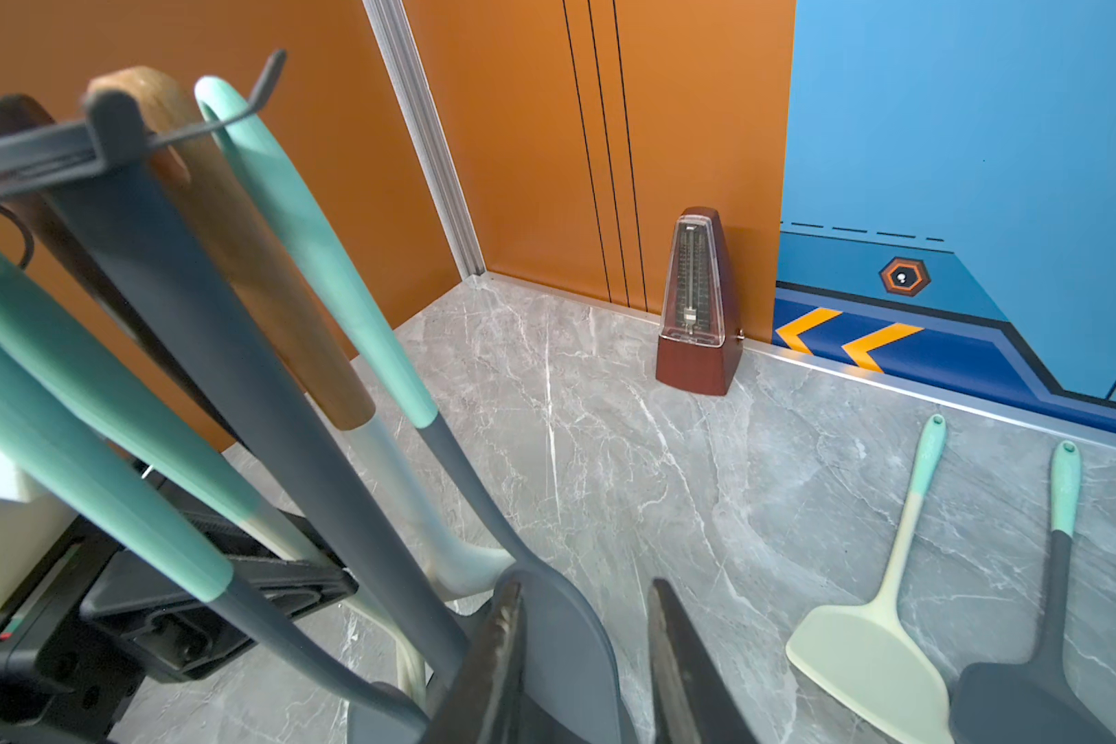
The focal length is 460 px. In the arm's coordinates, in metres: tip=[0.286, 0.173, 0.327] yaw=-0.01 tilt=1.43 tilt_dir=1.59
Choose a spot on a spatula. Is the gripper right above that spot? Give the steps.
Spatula: pixel (851, 646)
Spot straight below the gripper: below the picture
Offset right in the picture ≈ 0.142 m
Offset up in the picture ≈ 0.108 m
Picture right, in the arm's axes = (cos(yaw), sin(yaw)) = (cos(-0.01), sin(-0.01)) = (1.000, -0.010)
Picture up, in the arm's axes = (-sin(yaw), cos(yaw)) = (0.010, 1.000)
Move = offset right · picture right + offset up · picture up = 0.142 · (1.000, -0.010) + 0.108 · (0.010, 1.000) = (0.143, 0.107) m
New position = tip + move = (0.286, 0.173) + (0.143, 0.107) = (0.429, 0.280) m
Distance to move = √(0.143² + 0.107²) = 0.179 m
Lined up (within 0.02 m)? 0.179 ≥ 0.02, so no
